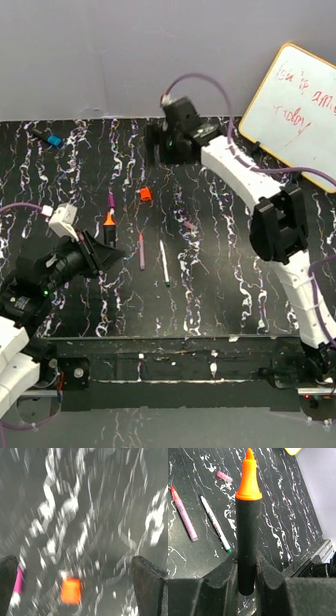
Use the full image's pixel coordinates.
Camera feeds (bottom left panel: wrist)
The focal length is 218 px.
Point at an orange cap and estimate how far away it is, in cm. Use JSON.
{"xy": [71, 591], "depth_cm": 32.3}
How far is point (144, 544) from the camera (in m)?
0.308
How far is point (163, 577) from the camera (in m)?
0.098
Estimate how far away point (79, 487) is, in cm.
34.4
